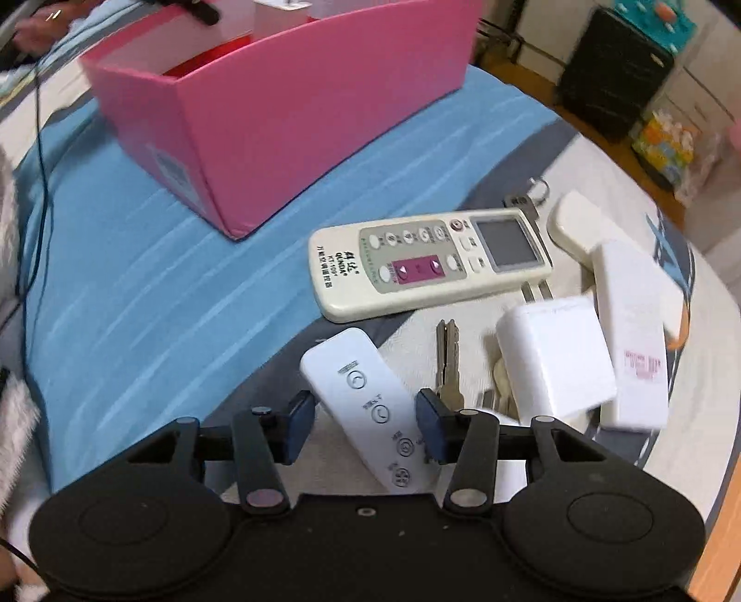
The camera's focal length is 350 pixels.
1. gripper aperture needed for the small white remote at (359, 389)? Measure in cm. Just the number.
3.4
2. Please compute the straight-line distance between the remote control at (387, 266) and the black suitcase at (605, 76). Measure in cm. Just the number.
138.7
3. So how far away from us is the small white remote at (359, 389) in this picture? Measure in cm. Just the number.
15.2
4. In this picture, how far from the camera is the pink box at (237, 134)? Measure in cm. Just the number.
13.2
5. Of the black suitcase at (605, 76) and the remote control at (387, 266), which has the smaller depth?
remote control
